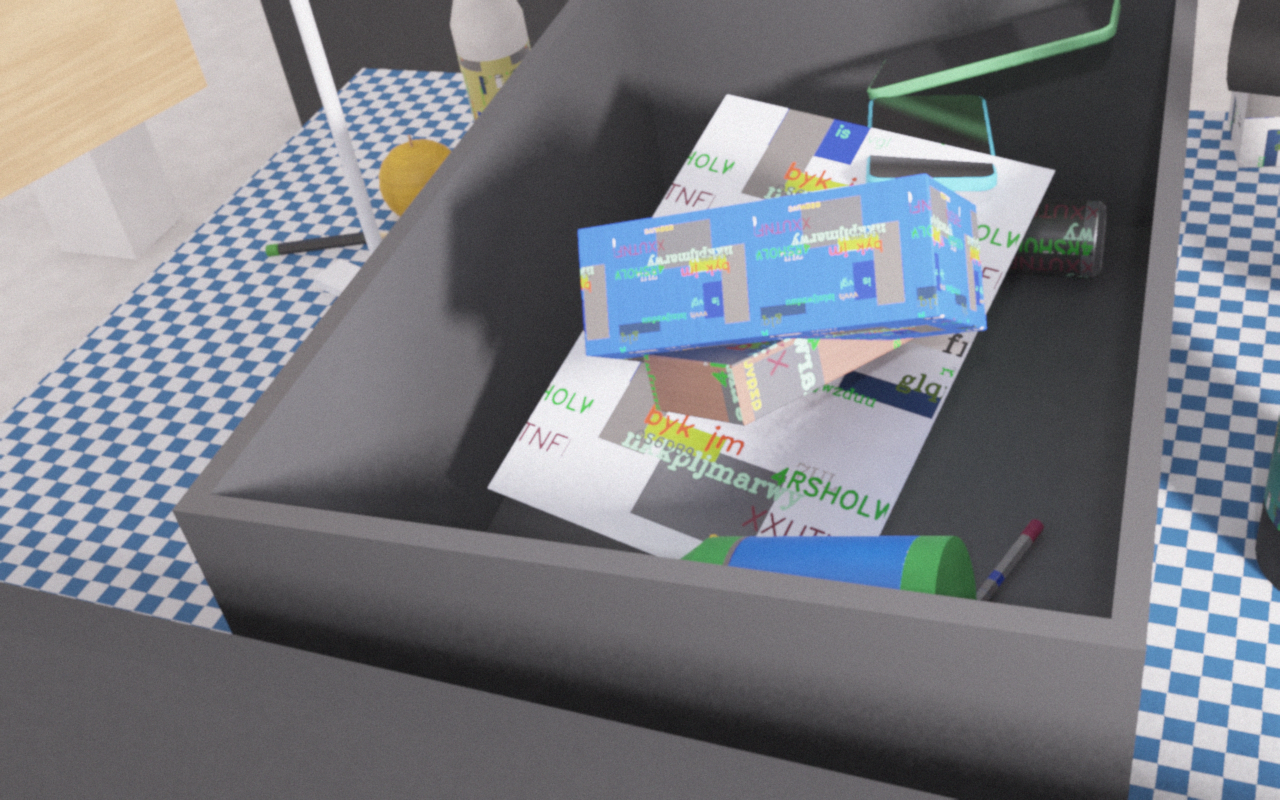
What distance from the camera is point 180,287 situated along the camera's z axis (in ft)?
3.866

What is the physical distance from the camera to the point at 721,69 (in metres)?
1.070

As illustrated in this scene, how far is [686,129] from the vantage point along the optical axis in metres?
1.114

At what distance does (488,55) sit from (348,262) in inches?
7.95

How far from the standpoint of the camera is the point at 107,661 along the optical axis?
513mm

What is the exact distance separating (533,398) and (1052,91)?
1.383ft

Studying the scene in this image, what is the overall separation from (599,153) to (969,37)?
266mm

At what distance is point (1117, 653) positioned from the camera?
49.3 centimetres

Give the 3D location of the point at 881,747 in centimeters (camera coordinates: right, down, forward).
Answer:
(9.6, 13.9, 57.0)

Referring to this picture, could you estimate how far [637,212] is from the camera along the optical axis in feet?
3.615

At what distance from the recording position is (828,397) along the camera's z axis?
0.763 m

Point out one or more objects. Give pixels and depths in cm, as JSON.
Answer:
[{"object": "pencil", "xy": [317, 244], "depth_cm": 118.5}]

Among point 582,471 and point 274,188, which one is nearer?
point 582,471

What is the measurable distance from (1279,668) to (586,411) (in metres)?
0.388

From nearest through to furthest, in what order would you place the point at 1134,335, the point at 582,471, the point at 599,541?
the point at 582,471 → the point at 599,541 → the point at 1134,335

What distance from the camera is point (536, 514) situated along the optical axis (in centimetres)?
90.2

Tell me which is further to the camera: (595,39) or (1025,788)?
(595,39)

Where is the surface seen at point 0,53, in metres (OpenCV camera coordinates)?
(-0.359, -0.194, 0.801)
